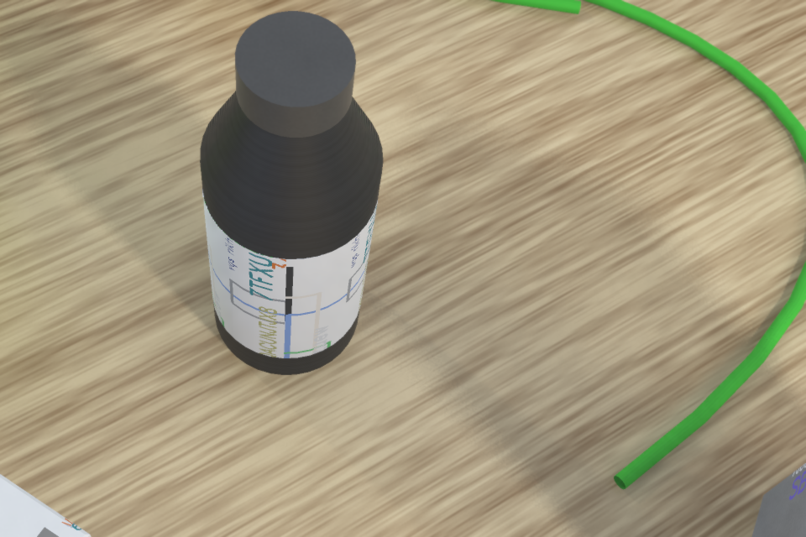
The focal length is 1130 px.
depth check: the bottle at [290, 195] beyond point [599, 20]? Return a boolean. false
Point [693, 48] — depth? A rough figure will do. approx. 0.48 meters
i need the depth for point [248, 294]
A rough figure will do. approx. 0.35 meters
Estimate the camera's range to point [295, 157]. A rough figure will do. approx. 0.29 meters
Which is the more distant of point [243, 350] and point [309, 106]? point [243, 350]
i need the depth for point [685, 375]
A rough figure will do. approx. 0.41 meters
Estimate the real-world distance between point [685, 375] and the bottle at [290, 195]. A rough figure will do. approx. 0.18 meters
